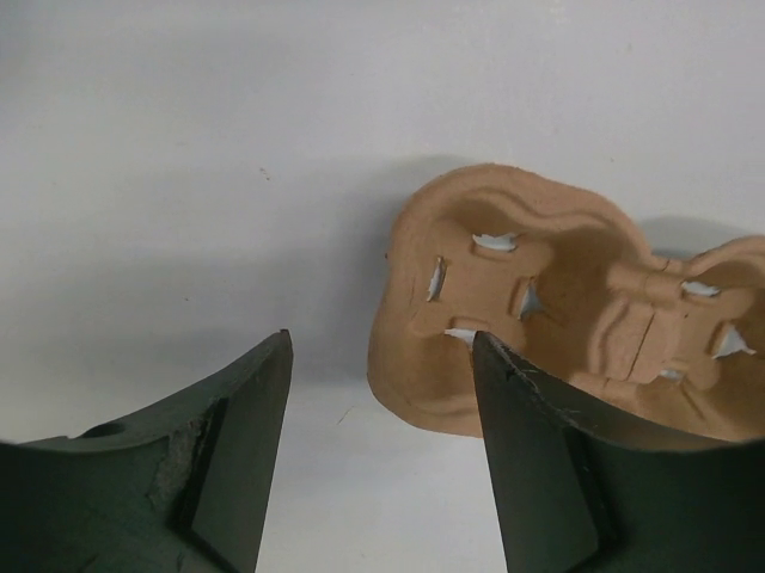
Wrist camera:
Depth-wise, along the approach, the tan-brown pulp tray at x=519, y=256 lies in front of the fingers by 6.5 cm.
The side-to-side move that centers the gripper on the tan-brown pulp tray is 6.4 cm right.
